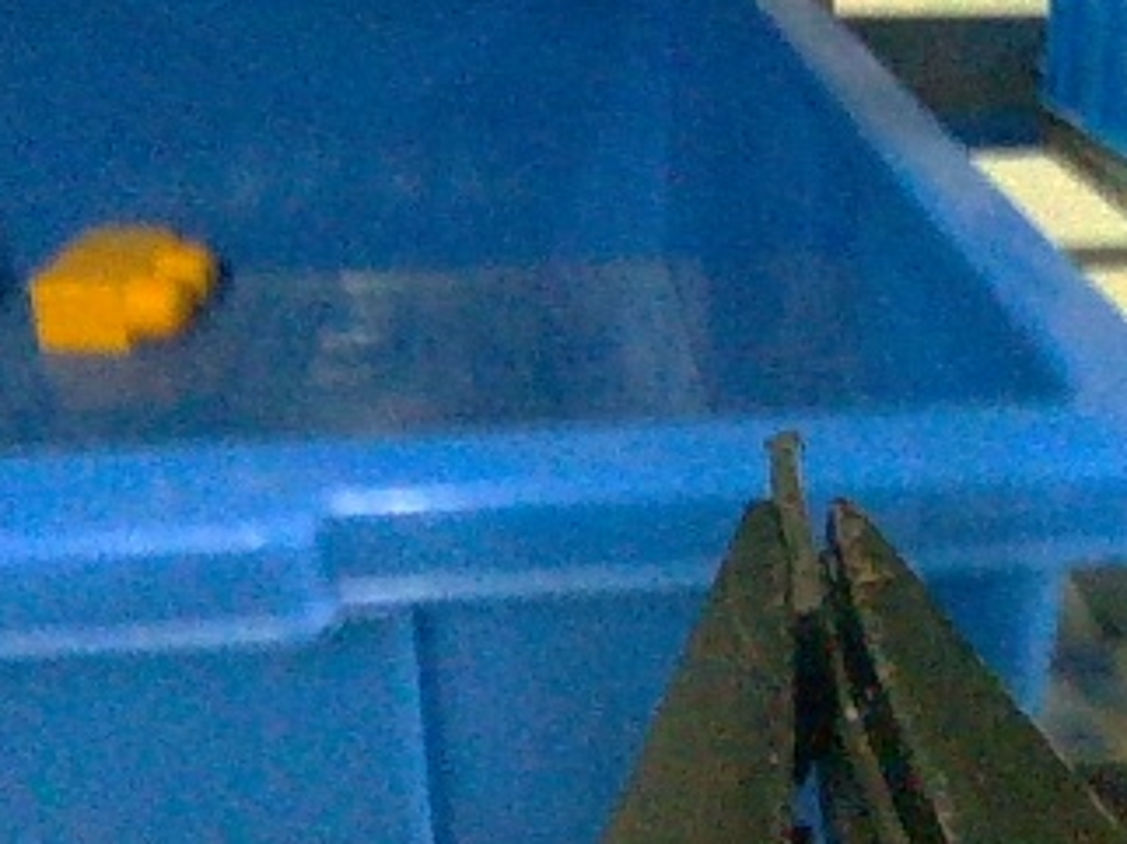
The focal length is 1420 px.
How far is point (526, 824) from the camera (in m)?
0.208
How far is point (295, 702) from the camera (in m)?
0.192
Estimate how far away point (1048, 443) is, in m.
0.187
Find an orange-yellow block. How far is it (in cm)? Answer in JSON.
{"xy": [124, 288], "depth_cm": 57.7}
